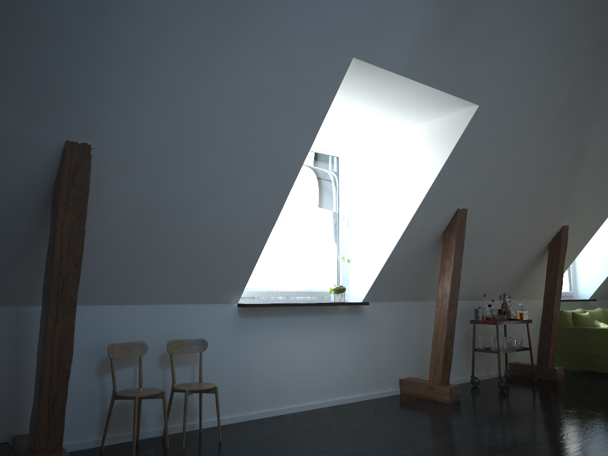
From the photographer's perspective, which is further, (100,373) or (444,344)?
(444,344)

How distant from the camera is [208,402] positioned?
4.12 meters

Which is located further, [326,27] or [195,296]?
[195,296]

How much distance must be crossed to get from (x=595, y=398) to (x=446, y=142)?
3048 mm

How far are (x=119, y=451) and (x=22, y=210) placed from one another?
5.53 feet

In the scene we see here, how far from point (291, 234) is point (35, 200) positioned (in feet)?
59.9

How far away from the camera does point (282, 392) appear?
15.0 feet

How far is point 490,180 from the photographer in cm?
509

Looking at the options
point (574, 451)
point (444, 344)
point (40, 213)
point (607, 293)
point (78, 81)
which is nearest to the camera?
point (78, 81)

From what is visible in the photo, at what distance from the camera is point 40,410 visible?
2.90m

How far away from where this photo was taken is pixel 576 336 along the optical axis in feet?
22.7

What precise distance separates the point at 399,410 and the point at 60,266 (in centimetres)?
317

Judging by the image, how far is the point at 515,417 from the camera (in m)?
4.44

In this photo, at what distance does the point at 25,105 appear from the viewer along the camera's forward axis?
2685 millimetres

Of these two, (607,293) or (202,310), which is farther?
(607,293)

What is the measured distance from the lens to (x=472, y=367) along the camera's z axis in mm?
5960

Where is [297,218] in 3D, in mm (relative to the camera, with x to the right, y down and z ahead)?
(-277, -373, 21354)

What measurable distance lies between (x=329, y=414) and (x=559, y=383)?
3162mm

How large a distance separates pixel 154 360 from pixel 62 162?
65.8 inches

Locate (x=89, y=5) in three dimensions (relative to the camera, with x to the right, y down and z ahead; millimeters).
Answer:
(-1041, -1081, 2560)

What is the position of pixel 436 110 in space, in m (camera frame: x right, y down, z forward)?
(1.13, -1.00, 4.49)

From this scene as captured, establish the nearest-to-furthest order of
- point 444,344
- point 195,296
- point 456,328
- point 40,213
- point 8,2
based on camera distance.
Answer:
1. point 8,2
2. point 40,213
3. point 195,296
4. point 444,344
5. point 456,328

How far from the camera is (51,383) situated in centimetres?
292
